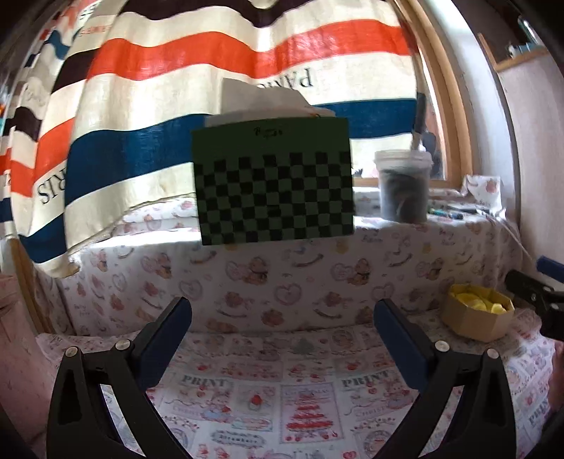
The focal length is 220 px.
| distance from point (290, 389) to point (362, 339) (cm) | 12.2 |
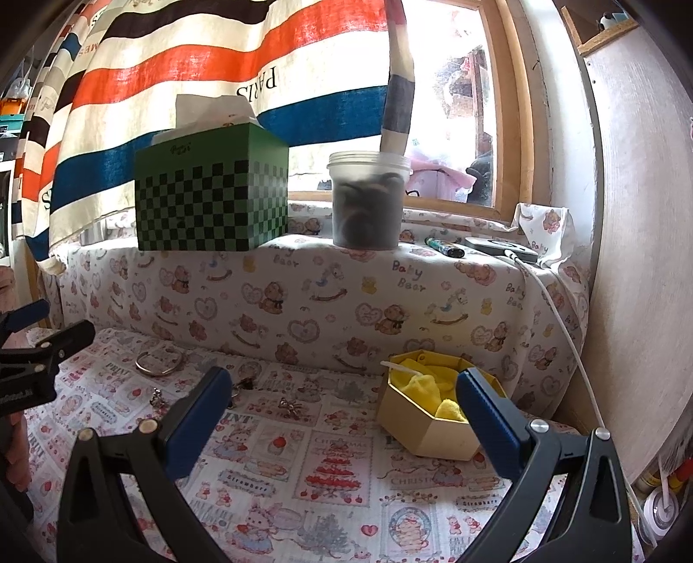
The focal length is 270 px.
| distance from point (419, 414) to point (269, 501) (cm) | 12.8 |
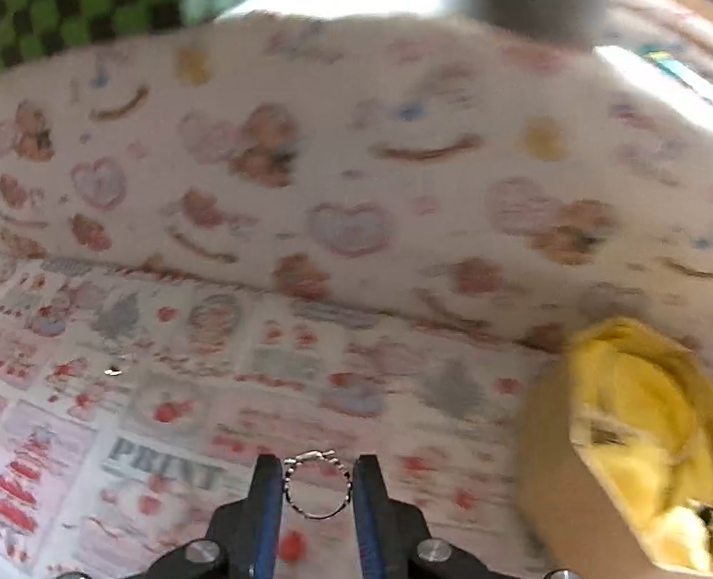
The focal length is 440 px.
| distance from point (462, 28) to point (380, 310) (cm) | 14.4 |
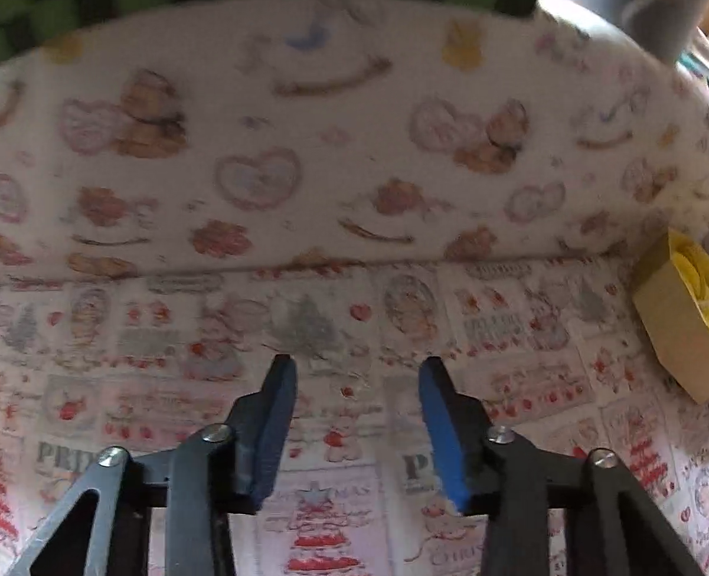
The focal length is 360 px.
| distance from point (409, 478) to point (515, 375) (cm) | 7.5 |
